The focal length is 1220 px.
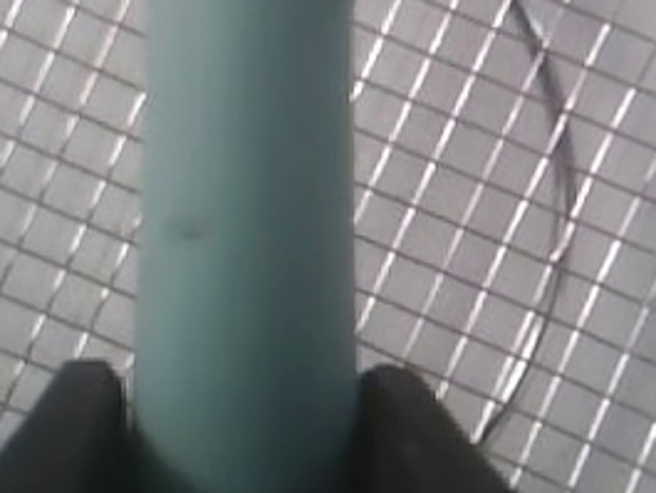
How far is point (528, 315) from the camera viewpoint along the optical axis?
0.161m

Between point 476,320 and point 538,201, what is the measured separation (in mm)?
17

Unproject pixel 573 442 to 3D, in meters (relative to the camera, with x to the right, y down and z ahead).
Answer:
(0.031, 0.025, 0.164)

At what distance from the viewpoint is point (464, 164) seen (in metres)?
0.160

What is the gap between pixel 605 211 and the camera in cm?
16.1

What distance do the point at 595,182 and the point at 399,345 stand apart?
0.033 meters

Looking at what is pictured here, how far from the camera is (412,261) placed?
0.159 meters

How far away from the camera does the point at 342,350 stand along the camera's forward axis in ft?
0.340

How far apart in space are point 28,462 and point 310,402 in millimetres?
23

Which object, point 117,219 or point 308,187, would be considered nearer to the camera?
point 308,187

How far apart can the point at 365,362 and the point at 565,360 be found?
2.6cm

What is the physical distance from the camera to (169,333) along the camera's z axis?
0.329 feet

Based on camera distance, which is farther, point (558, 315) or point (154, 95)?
point (558, 315)

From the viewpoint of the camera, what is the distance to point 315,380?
0.101 meters

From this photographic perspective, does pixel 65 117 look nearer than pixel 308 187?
No

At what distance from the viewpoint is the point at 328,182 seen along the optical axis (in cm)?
10.2

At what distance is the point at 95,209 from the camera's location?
0.155m

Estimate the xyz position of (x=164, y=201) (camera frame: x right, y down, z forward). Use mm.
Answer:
(-13, -4, 100)

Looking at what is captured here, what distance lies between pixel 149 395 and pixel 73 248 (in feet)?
0.187

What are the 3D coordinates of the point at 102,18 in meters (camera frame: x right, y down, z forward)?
(-0.029, -0.029, 0.153)
